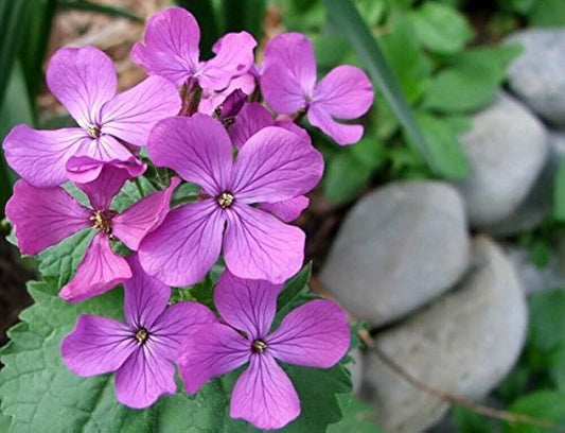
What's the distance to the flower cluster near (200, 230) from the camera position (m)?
About 0.208 m.

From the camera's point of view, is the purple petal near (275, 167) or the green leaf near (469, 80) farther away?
The green leaf.

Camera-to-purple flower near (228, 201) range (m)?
About 0.213 m.

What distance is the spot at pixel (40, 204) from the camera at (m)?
About 0.211 m.

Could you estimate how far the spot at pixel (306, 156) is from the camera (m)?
About 0.210 m.

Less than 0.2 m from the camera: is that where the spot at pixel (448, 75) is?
No.

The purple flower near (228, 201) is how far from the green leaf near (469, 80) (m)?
About 0.234 m.

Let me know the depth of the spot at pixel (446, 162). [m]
About 0.407 m.

